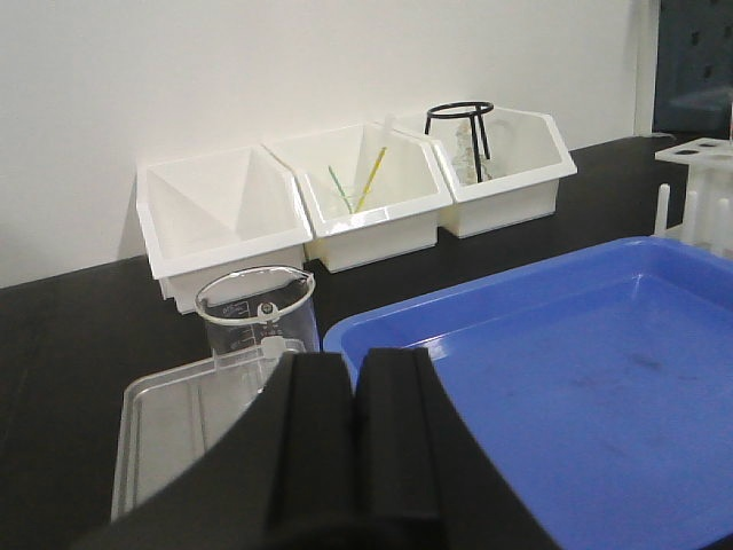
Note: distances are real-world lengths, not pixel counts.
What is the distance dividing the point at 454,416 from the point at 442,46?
77.0 centimetres

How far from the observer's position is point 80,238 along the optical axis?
708mm

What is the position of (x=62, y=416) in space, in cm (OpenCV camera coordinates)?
(-22.3, 12.5, 43.6)

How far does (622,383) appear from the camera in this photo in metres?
0.385

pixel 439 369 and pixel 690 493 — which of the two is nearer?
pixel 690 493

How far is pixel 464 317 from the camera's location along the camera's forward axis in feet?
1.530

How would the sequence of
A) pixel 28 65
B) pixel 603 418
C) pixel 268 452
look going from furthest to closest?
1. pixel 28 65
2. pixel 603 418
3. pixel 268 452

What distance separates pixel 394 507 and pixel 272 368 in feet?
0.915

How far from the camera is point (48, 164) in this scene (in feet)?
2.190

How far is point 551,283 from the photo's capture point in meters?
0.488

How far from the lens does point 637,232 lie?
1.994ft

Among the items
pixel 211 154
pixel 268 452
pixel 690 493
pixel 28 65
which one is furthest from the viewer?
pixel 211 154

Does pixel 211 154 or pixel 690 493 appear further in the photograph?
pixel 211 154

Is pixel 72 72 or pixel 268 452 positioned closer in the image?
pixel 268 452

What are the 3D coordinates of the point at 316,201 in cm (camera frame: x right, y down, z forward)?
(-3.7, -5.3, 57.4)

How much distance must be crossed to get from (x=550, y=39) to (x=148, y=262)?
0.658 metres

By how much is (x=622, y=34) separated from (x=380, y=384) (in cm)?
95.5

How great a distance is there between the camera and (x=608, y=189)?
73.9 cm

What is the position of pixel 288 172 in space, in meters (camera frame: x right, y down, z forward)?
(-0.067, -0.083, 0.580)

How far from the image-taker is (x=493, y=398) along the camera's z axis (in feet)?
1.277

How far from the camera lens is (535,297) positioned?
0.484 meters

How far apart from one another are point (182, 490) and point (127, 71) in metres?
0.682

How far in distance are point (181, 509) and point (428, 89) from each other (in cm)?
79.3
